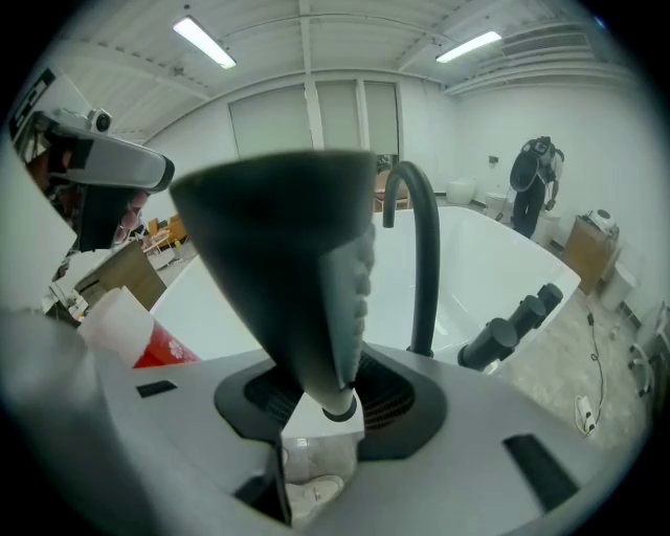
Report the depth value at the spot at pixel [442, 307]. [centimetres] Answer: approx. 80.9 cm
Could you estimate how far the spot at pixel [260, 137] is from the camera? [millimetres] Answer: approx. 2628 mm
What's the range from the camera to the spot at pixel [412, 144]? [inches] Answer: approx. 109.4 in
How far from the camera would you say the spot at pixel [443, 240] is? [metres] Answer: approx. 0.835 m
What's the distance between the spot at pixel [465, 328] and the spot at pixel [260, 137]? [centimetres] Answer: approx. 423.1 cm
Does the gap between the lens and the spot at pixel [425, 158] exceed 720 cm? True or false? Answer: false
